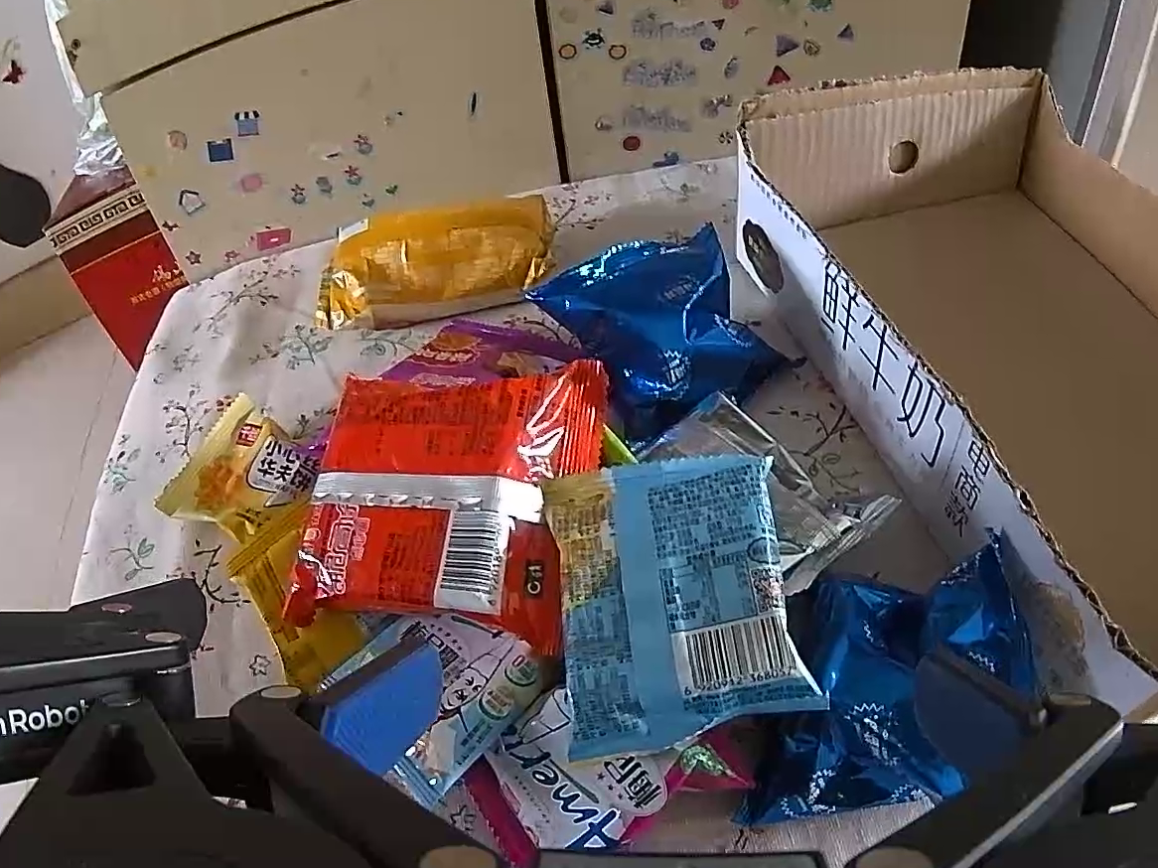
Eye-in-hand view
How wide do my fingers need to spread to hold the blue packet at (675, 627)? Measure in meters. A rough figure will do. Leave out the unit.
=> 0.06
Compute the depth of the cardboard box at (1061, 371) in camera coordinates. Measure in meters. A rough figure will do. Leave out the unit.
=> 0.31
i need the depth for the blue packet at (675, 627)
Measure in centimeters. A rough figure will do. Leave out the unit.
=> 19
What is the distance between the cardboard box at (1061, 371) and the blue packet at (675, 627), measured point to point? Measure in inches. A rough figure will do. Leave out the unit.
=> 9
